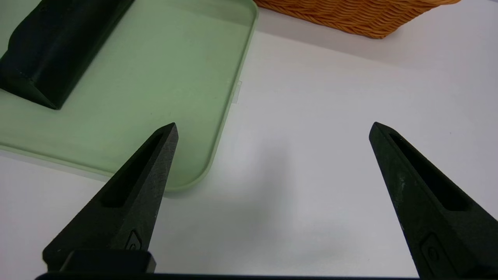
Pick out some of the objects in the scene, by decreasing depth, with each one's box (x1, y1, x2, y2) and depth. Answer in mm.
green tray: [0, 0, 258, 191], 285 mm
black pouch: [0, 0, 133, 109], 224 mm

